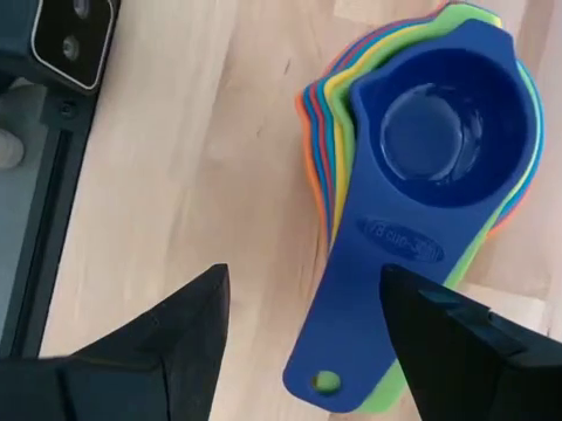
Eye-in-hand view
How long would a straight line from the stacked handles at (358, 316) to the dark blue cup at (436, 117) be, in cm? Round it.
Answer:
approx. 7 centimeters
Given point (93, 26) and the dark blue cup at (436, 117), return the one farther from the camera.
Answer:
point (93, 26)
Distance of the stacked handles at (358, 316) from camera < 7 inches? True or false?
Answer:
true
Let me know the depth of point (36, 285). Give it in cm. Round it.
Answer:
approx. 19 centimeters
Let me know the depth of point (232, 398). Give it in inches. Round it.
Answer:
approx. 7 inches
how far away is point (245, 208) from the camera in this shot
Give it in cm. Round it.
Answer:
approx. 19 centimeters
